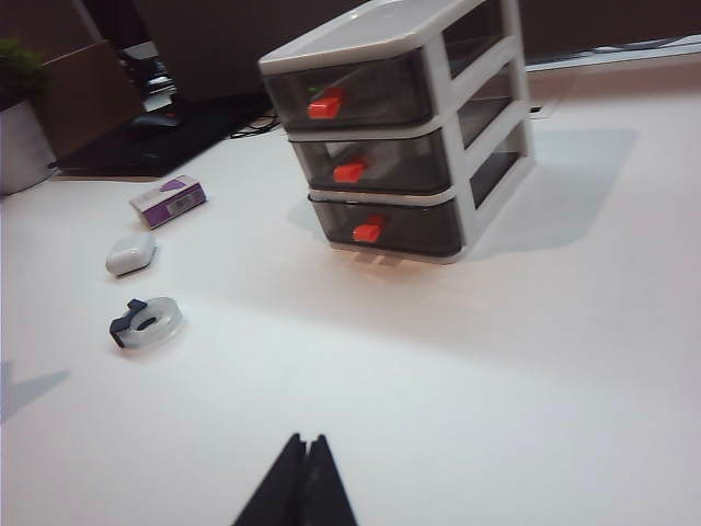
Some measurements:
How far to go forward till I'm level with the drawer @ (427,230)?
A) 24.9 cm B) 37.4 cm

A

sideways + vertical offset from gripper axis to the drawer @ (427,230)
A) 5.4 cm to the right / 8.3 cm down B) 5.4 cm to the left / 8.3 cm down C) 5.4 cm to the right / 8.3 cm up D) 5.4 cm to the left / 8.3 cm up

A

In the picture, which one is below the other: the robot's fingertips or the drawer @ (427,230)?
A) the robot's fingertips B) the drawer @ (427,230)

A

